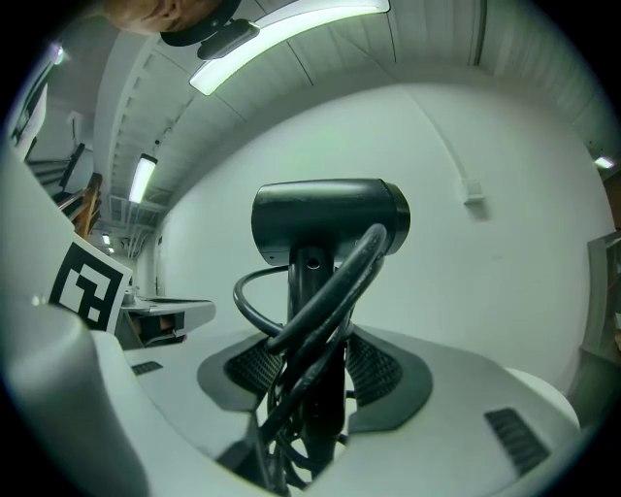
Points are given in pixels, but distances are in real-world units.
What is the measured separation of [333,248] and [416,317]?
1.802 feet

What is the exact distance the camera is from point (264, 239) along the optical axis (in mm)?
105

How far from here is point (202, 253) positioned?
1075mm

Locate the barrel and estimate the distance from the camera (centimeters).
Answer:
[330,218], 9.8 centimeters

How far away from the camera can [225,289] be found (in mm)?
892

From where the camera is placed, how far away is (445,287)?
40.5cm

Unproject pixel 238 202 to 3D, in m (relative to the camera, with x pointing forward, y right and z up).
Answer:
(0.931, -0.512, 0.329)

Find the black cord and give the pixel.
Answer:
(335, 292)

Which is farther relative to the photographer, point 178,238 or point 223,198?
point 178,238

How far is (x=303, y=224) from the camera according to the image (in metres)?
0.100

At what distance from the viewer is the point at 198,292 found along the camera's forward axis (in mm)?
1054

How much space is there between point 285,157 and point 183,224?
1.459 metres

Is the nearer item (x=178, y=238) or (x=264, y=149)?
(x=264, y=149)

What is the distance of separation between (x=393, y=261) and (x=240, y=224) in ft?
2.914

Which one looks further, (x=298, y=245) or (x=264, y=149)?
(x=264, y=149)

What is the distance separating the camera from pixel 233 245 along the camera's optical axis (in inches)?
35.52

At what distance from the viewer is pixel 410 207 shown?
0.493m

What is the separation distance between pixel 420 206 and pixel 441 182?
151 mm

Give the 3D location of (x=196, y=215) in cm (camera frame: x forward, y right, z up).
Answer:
(122.5, -115.5, 34.7)
